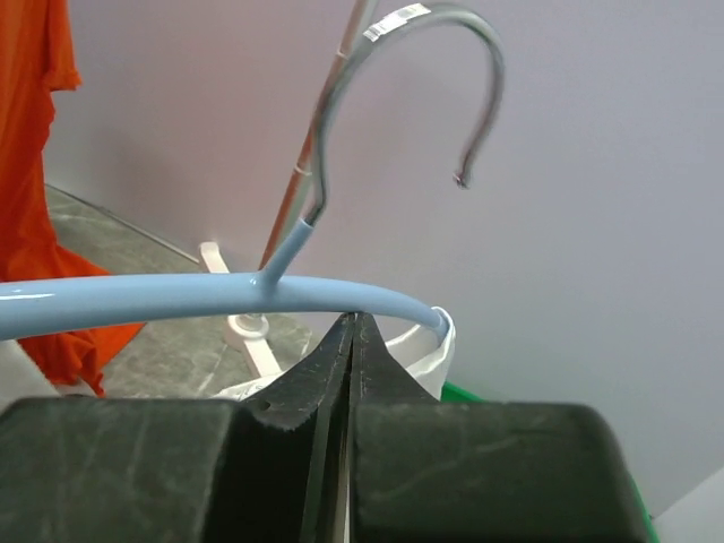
[INFO] the spot at (x=559, y=192) distance to camera: 54cm.
[INFO] the spot at (x=45, y=364) distance to camera: 40cm.
[INFO] the spot at (x=140, y=385) distance to camera: 48cm.
[INFO] the spot at (x=554, y=121) distance to camera: 52cm.
[INFO] the spot at (x=246, y=380) distance to camera: 55cm.
[INFO] the spot at (x=631, y=289) distance to camera: 56cm.
[INFO] distance from camera to the spot at (x=315, y=385): 9cm.
[INFO] Distance (the spot at (x=631, y=289), the spot at (x=315, y=385)): 59cm.
